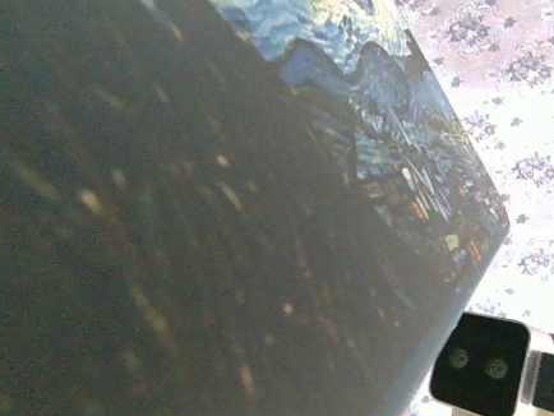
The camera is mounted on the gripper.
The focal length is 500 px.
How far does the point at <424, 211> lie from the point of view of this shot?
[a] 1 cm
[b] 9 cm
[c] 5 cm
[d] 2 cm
[b] 9 cm

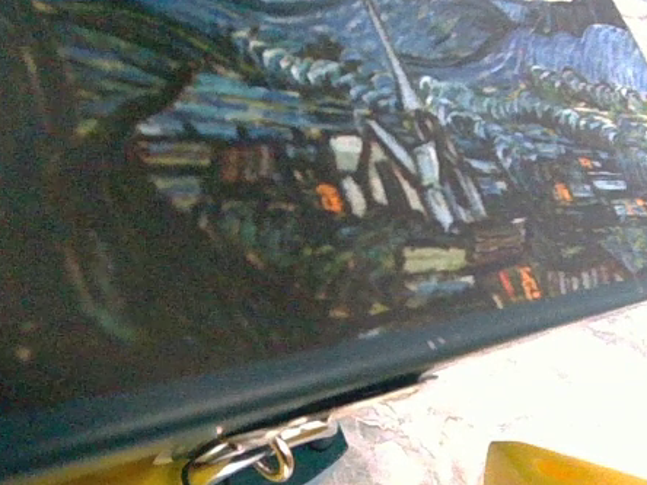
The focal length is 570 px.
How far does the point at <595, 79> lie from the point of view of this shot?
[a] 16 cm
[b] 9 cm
[b] 9 cm

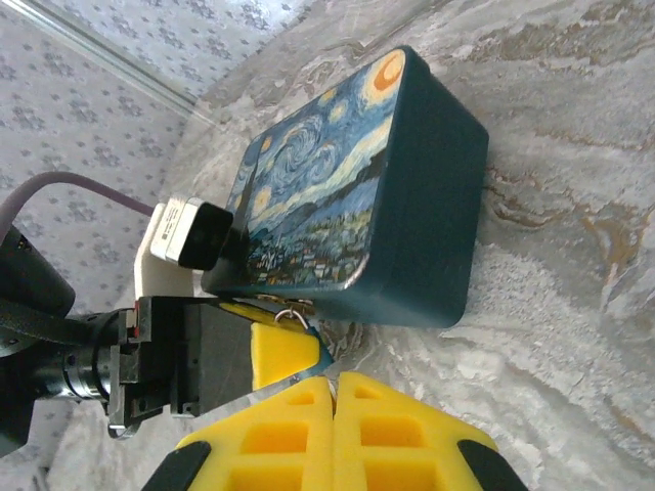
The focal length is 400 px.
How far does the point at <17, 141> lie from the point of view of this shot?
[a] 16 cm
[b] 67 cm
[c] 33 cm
[b] 67 cm

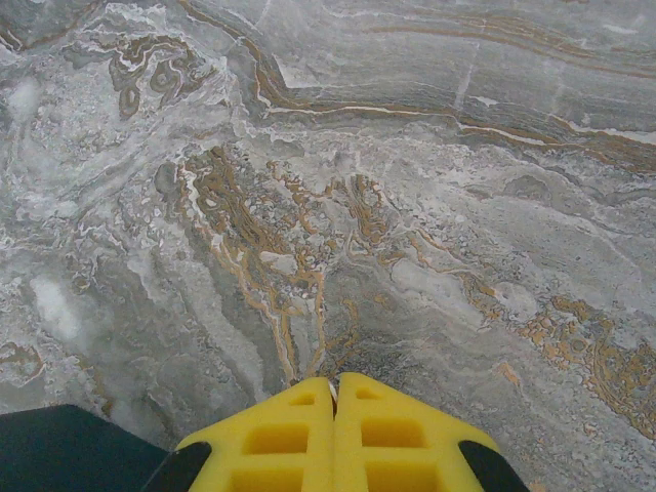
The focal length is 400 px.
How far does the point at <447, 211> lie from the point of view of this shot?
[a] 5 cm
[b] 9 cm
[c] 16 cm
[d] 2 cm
[c] 16 cm

